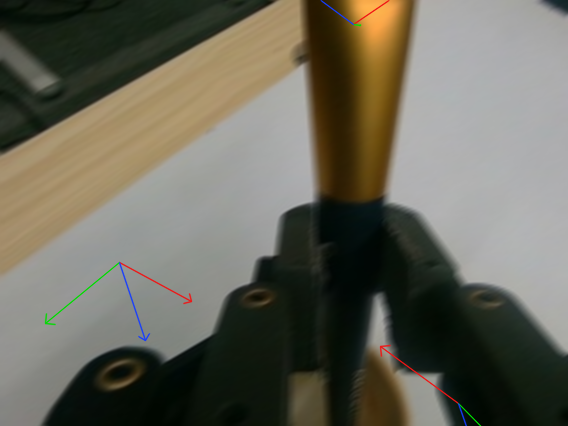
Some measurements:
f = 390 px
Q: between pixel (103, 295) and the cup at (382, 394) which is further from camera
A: Pixel (103, 295), it's more distant.
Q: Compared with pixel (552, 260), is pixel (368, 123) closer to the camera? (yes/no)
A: yes
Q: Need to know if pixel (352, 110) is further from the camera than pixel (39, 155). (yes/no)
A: no
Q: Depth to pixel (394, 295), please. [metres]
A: I'd estimate 0.086 m.
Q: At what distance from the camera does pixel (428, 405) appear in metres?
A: 0.204 m, roughly.
